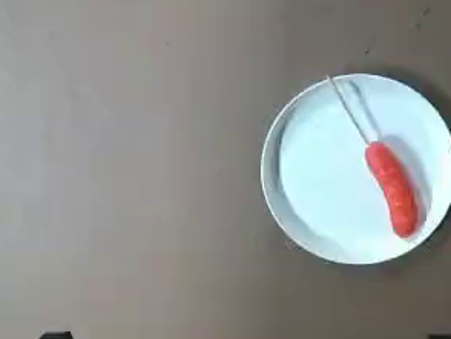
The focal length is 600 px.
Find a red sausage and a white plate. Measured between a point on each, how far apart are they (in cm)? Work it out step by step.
Red sausage: at (388, 174), depth ≈ 54.5 cm
White plate: at (324, 198), depth ≈ 57.8 cm
Gap in the image plane ≈ 6.3 cm
Depth gap = 57.8 − 54.5 = 3.3 cm
Straight-line distance = √(gap in the image plane² + depth gap²) = √(6.3² + 3.3²) = 7.1 cm
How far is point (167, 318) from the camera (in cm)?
61.7
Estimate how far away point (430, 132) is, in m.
0.552
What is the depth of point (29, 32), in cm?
58.0
